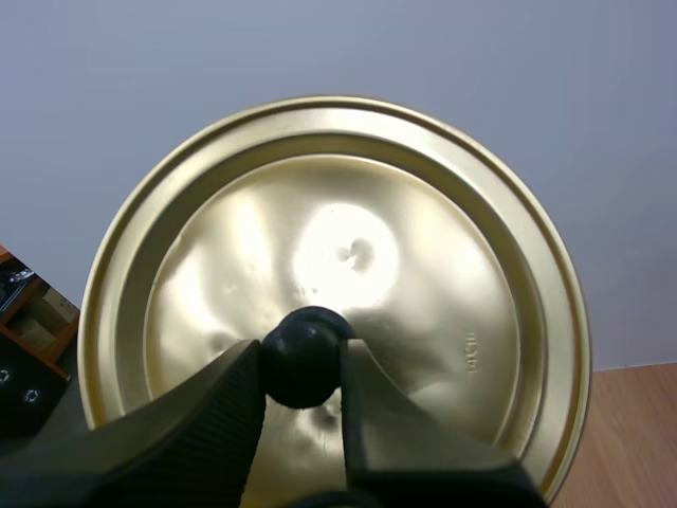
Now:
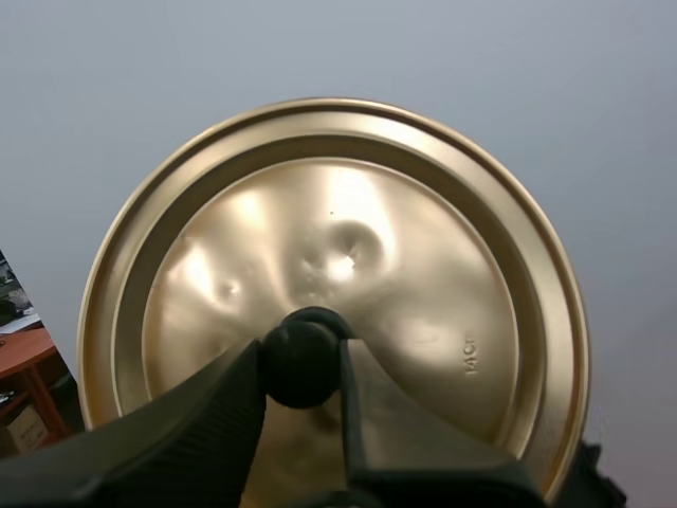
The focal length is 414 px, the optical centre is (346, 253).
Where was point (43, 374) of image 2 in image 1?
hidden
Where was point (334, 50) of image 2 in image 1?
out of view
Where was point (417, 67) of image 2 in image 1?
out of view
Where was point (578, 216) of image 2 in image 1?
out of view
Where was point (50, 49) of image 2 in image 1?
out of view
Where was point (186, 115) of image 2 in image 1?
out of view
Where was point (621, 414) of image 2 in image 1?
out of view
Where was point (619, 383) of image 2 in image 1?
out of view
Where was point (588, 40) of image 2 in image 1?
out of view
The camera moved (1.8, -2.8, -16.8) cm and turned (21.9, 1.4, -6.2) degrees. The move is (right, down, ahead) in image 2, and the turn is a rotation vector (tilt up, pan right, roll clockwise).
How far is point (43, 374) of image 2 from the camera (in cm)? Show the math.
Match in image 1: hidden, so can't triangulate
Depth ≈ 229.9 cm
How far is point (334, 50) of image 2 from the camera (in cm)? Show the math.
Match in image 1: out of view, so can't triangulate
Depth ≈ 44.4 cm
